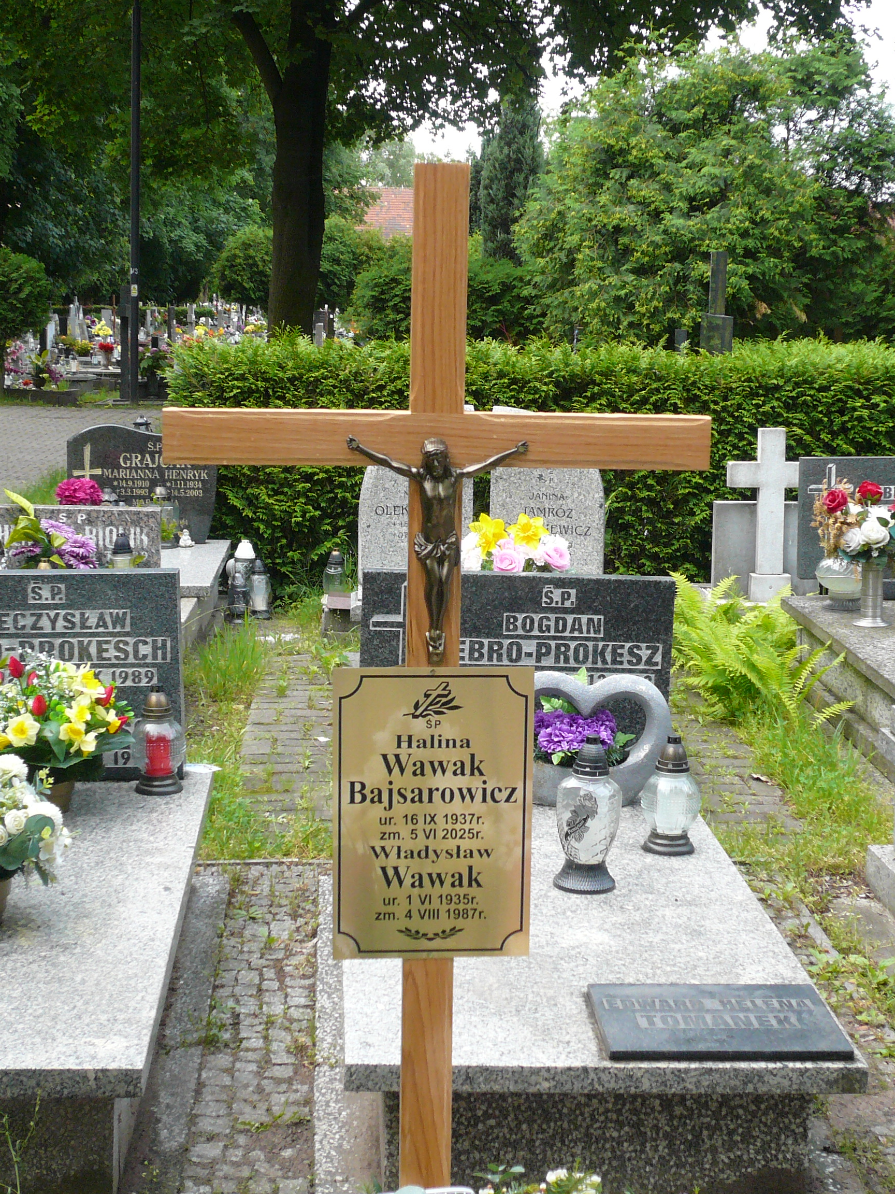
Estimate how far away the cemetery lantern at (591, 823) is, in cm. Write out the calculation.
Endpoints: (589, 736), (586, 894)
Actual size: about 32.4 cm
Apparent size = sqrt((589 - 586)^2 + (894 - 736)^2) = 158 px
Focal length: about 1930 px
Depth = focal length * actual size / apparent size = 1930 * 32.4 / 158 = 395.8 cm
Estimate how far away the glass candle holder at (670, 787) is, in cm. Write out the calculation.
Endpoints: (670, 735), (670, 855)
Actual size: about 26.9 cm
Apparent size = 855 - 735 = 120 px
Depth = focal length * actual size / apparent size = 1930 * 26.9 / 120 = 432.6 cm
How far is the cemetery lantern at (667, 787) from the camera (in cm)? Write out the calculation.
Endpoints: (670, 735), (670, 855)
Actual size: about 26.9 cm
Apparent size = 855 - 735 = 120 px
Depth = focal length * actual size / apparent size = 1930 * 26.9 / 120 = 432.6 cm
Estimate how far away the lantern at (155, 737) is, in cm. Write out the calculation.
Endpoints: (159, 691), (158, 795)
Actual size: about 25.1 cm
Apparent size = sqrt((159 - 158)^2 + (795 - 691)^2) = 104 px
Depth = focal length * actual size / apparent size = 1930 * 25.1 / 104 = 465.8 cm
